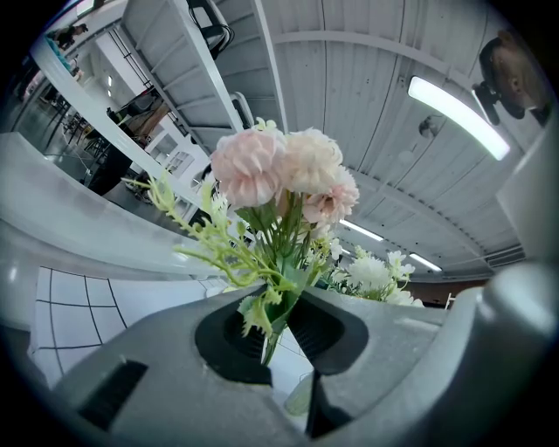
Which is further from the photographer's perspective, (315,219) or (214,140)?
(214,140)

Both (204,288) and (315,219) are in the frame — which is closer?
(315,219)

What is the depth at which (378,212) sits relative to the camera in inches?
102.74

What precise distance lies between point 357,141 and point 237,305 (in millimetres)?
2314

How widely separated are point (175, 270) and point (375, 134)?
8.293 ft

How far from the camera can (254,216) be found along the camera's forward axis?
0.10 m

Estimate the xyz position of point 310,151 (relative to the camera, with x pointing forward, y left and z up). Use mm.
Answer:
(80, -21, 45)

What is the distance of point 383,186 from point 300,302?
2.52m

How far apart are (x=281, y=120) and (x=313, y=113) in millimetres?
1166

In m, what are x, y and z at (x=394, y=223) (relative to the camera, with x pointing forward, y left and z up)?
(2.559, -2.773, -0.101)

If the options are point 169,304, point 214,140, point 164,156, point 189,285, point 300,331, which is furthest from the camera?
point 164,156

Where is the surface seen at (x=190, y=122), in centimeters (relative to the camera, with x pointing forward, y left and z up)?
(74.1, 66.2, 73.2)

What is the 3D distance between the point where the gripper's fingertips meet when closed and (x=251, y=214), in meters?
0.07

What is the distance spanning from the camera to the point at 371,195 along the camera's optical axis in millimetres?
2247

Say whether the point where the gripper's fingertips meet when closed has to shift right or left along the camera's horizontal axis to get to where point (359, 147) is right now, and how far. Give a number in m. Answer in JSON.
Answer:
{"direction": "right", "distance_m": 1.229}

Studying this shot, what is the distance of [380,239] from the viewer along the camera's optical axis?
9.577 ft

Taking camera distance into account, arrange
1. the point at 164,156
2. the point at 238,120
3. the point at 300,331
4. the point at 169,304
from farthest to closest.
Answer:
the point at 164,156, the point at 238,120, the point at 169,304, the point at 300,331

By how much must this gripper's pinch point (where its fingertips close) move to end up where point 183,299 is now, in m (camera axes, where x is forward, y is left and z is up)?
(0.168, 0.266, -0.165)

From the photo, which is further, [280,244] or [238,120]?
[238,120]

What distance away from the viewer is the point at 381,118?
1.12 meters

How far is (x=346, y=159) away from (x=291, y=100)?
51.75 inches

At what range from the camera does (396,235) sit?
9.327 ft

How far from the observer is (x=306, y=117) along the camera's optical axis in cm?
171.4

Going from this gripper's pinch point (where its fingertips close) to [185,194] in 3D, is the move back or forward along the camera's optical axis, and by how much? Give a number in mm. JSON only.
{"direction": "forward", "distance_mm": 418}

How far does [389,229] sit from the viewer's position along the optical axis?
2838 millimetres

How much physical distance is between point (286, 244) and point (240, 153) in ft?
0.25

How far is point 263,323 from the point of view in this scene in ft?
0.22
